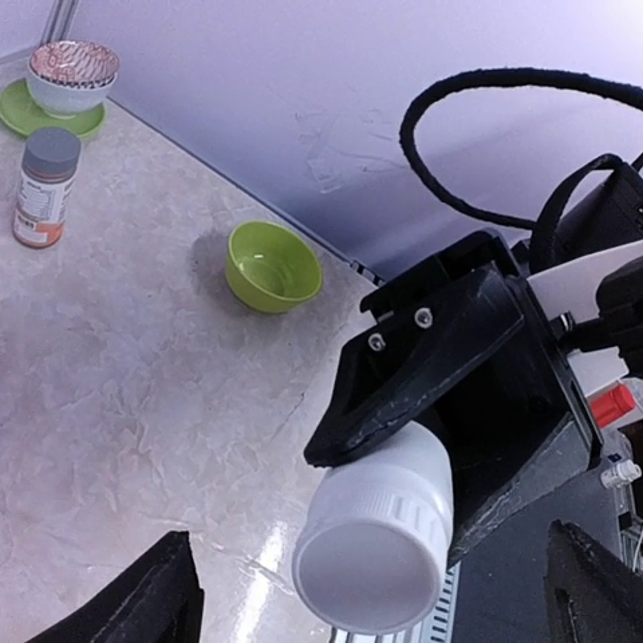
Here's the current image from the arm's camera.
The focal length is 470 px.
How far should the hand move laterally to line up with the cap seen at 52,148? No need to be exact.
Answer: 0.26 metres to the left
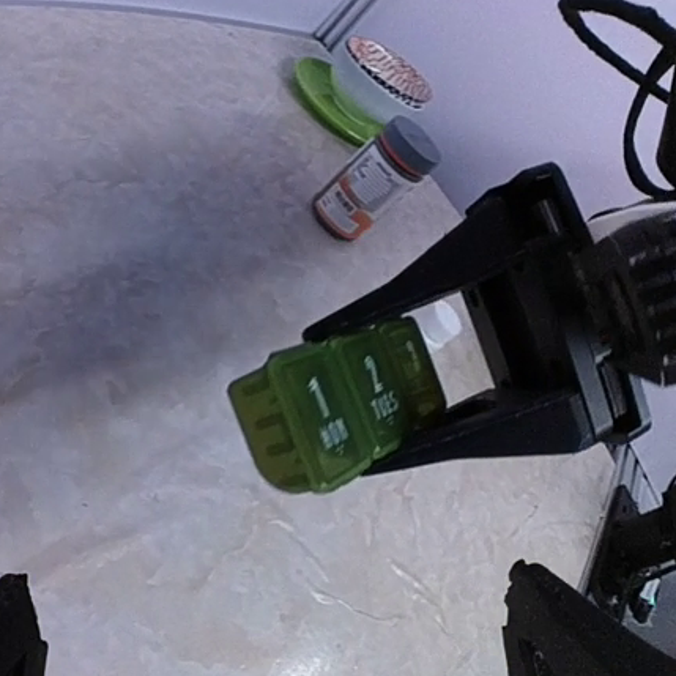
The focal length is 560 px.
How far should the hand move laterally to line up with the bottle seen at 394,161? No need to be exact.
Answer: 0.10 metres to the right
